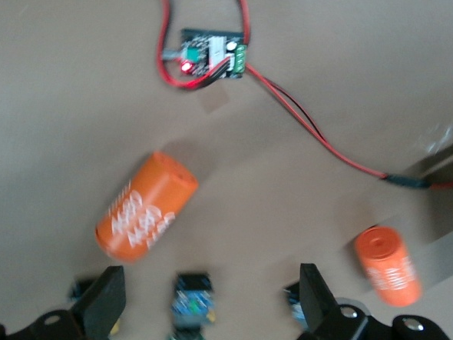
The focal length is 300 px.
Which way, up or down in its own camera frame, should the end effector shift to point directly at the orange cylinder near (x=146, y=207)?
(A) up
(B) down
A

Sideways, where's the orange cylinder near (x=146, y=207) compared to the fingertips?
(A) right by 5.5 cm
(B) left by 5.5 cm
B

How far forward until the jaws are level with the orange cylinder near (x=146, y=207)?
(A) 2.9 cm
(B) 6.2 cm
B

